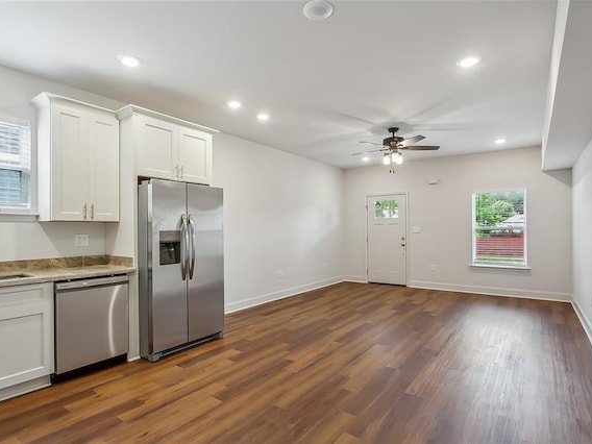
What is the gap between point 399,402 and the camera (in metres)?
2.56

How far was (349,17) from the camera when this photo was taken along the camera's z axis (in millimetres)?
2363

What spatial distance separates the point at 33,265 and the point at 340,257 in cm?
612

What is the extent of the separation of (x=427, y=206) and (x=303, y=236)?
2.73 metres

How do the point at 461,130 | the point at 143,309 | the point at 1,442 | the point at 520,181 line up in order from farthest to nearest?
the point at 520,181 > the point at 461,130 > the point at 143,309 > the point at 1,442

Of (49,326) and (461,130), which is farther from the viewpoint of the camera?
(461,130)

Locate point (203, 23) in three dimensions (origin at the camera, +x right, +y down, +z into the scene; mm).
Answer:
(-669, -1443, 2450)

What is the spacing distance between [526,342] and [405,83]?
322cm

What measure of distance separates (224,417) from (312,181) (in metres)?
5.41

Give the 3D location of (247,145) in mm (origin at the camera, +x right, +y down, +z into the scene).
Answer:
(-813, -1288, 5666)

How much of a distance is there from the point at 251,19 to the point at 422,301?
5208 millimetres

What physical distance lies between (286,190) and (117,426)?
478 cm

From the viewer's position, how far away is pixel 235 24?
8.08ft

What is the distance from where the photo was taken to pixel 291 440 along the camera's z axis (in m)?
2.12

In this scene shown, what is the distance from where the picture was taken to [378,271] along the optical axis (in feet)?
25.6

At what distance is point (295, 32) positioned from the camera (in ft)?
8.39

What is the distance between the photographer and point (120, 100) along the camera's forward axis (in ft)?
12.9

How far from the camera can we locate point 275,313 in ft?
17.1

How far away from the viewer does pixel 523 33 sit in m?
2.55

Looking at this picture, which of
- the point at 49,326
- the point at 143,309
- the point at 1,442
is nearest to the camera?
the point at 1,442

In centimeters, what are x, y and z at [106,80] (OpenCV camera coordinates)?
(-189, -141, 337)

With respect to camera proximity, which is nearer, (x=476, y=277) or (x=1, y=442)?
(x=1, y=442)

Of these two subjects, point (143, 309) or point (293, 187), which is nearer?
point (143, 309)
